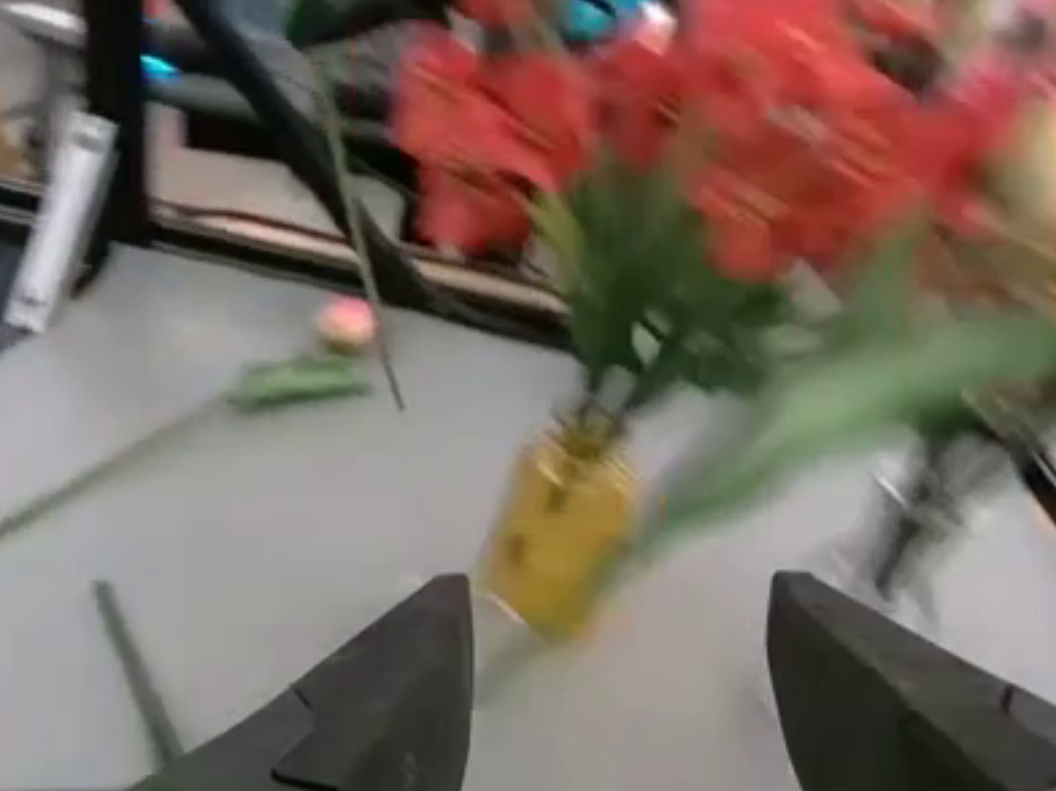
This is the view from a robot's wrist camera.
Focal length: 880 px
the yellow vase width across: 5.6cm.
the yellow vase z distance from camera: 40.3cm.
